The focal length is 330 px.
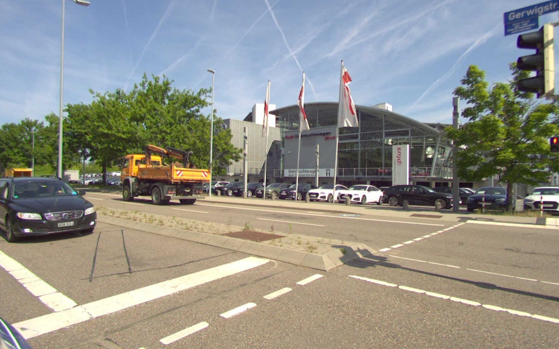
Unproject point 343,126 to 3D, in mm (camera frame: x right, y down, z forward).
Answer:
(3899, -2906, 20338)

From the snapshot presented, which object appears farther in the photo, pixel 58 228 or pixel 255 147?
pixel 255 147

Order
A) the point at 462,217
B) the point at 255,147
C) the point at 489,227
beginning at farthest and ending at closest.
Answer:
the point at 255,147 > the point at 462,217 > the point at 489,227

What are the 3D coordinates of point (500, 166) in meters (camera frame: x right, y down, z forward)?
(9.85, -0.33, 14.85)

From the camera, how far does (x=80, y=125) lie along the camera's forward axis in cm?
3895

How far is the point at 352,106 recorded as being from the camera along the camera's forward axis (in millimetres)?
19888

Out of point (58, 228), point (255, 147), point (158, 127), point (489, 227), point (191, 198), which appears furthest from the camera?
point (255, 147)

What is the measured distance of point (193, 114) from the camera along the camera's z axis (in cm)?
3611

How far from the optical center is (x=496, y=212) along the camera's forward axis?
15480 millimetres

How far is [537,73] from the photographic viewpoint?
407 cm

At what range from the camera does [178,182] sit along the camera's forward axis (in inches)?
720

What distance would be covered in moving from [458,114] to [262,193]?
1526 cm

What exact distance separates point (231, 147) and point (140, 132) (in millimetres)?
10104

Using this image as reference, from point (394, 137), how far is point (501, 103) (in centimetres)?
2327

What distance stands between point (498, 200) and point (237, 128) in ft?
147

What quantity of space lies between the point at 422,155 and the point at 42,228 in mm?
70906

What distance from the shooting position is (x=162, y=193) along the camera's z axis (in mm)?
18196

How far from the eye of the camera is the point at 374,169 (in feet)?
123

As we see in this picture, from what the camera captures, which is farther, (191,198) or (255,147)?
(255,147)

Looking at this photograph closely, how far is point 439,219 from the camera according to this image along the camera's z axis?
13.8 metres

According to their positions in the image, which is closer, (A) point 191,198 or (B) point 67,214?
(B) point 67,214

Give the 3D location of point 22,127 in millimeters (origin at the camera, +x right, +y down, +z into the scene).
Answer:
(-56014, -10102, 70301)

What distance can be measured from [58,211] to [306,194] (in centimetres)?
1798
